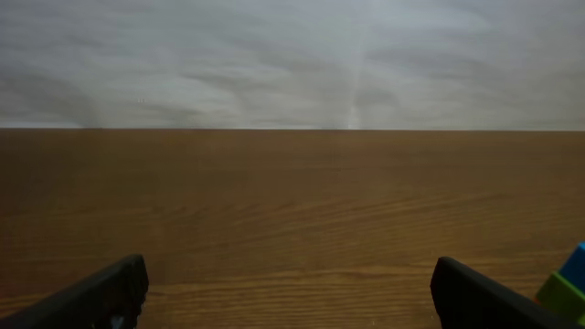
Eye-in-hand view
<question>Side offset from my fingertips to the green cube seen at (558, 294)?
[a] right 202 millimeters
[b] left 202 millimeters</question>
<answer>a</answer>
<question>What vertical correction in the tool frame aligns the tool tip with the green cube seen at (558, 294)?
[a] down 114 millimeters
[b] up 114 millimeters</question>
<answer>a</answer>
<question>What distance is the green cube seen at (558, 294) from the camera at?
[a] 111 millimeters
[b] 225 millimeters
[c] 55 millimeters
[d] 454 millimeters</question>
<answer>b</answer>
